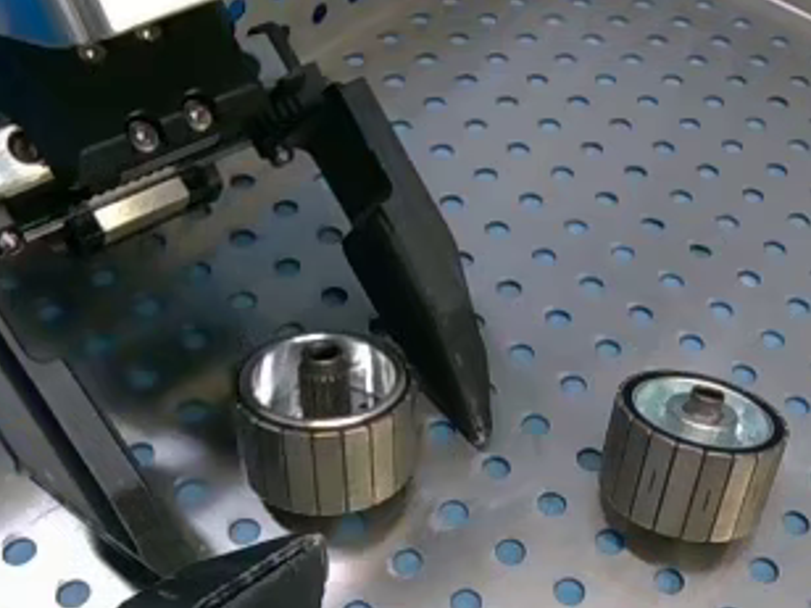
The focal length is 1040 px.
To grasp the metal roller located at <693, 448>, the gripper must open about 1.4 in.
